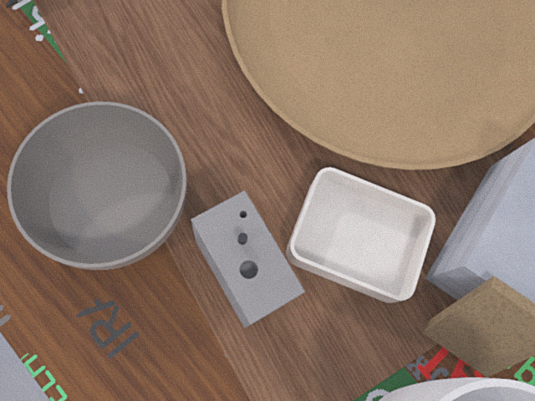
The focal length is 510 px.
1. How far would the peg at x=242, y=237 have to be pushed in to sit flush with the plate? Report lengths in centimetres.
about 0.8 cm
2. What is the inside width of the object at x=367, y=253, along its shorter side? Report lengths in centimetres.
about 6.2 cm
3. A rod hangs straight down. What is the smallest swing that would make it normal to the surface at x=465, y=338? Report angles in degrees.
about 66 degrees
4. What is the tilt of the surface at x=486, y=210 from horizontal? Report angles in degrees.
about 90 degrees
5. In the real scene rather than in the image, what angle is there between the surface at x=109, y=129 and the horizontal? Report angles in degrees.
about 69 degrees
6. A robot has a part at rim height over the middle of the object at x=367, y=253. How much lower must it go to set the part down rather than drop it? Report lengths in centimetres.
about 2.0 cm
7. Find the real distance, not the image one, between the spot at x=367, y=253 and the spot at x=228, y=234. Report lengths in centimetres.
about 11.3 cm
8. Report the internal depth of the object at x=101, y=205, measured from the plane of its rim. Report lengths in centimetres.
about 3.9 cm
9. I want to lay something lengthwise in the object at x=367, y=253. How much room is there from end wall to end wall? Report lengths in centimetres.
about 7.9 cm
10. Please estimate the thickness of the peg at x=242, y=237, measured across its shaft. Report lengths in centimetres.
about 0.5 cm
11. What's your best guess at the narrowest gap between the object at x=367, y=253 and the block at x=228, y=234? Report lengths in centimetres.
about 1.4 cm
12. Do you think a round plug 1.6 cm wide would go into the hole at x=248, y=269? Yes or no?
no
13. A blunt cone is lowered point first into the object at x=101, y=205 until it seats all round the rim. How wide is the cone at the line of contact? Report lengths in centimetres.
about 9.8 cm
